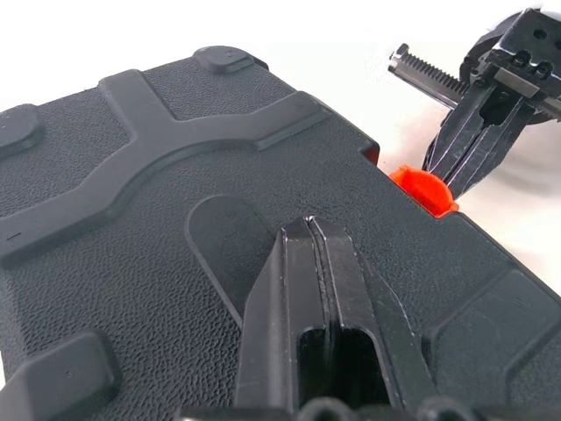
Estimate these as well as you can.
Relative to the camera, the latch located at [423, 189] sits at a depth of fourteen centimetres.
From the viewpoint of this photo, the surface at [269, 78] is seventeen centimetres away.
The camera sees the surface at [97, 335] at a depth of nine centimetres.
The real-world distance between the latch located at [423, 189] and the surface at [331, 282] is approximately nine centimetres.
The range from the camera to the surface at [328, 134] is fourteen centimetres.
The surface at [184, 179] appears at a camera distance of twelve centimetres.
